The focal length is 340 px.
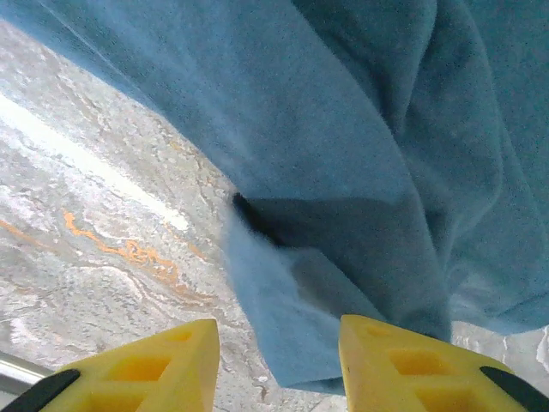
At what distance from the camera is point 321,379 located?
0.529ft

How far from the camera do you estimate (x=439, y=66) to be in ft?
0.393

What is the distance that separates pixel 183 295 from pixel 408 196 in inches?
4.54

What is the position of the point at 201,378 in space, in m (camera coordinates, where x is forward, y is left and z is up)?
(0.075, 0.017, -0.039)

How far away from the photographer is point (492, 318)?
0.624 ft

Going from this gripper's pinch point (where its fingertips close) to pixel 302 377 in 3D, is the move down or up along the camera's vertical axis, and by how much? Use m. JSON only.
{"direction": "down", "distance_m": 0.043}

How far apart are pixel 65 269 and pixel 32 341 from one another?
0.047 metres

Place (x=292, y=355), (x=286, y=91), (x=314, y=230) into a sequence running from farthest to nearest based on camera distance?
(x=292, y=355) → (x=314, y=230) → (x=286, y=91)

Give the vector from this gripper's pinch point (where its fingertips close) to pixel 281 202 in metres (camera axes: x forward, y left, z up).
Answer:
(0.024, -0.001, 0.037)

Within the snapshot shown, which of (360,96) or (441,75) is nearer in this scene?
(360,96)

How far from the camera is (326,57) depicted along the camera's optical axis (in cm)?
9.2

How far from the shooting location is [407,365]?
7.2 cm

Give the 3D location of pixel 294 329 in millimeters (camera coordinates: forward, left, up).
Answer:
(134, -8, -49)

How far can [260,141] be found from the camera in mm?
104

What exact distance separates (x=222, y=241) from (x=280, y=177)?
57mm

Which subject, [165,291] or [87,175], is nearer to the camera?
[87,175]

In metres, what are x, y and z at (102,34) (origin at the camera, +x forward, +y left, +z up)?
(0.098, 0.051, 0.051)

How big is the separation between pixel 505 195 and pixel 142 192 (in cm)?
16.0

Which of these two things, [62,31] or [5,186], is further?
[5,186]

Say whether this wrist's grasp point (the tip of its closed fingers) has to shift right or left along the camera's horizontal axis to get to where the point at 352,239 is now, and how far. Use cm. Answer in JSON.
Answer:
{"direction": "right", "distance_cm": 2.5}

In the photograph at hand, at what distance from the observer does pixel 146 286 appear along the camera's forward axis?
0.158 meters

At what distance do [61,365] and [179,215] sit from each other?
0.350ft

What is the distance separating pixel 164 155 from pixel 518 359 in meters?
0.268

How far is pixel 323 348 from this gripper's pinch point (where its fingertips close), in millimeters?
50

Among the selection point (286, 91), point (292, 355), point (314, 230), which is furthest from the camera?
point (292, 355)

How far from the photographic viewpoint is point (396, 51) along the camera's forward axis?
0.114 metres

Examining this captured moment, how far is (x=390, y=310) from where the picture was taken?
0.119 m
